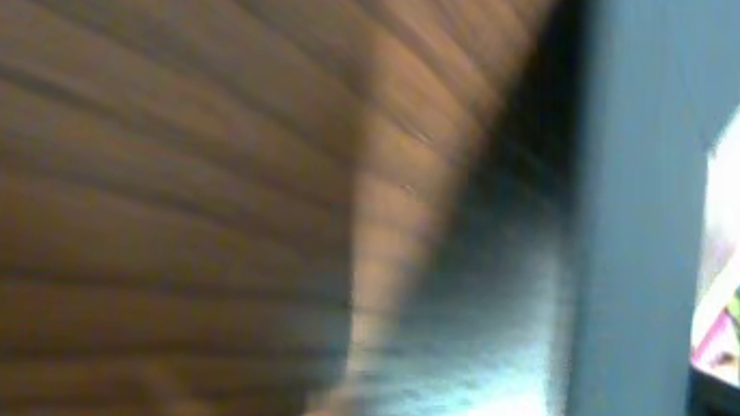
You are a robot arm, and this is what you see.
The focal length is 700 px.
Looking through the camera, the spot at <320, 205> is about 8 cm away.
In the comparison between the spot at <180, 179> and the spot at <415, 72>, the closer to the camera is the spot at <180, 179>.
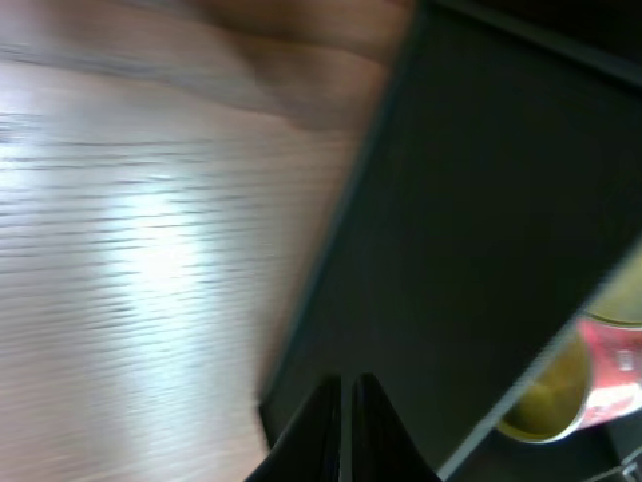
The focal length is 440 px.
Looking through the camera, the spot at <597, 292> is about 8 cm away.
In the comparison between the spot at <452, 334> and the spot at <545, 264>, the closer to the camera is the spot at <545, 264>.
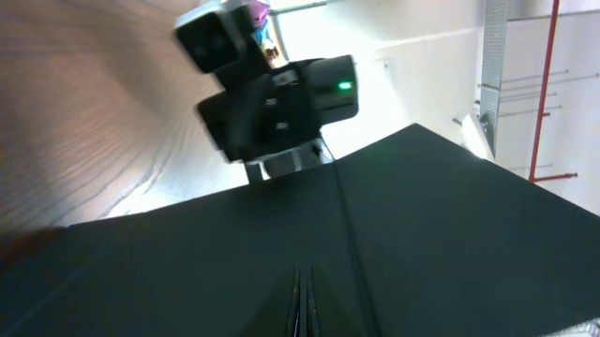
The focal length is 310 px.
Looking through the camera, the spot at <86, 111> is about 34 cm away.
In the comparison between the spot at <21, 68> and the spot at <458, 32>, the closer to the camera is the spot at <21, 68>.
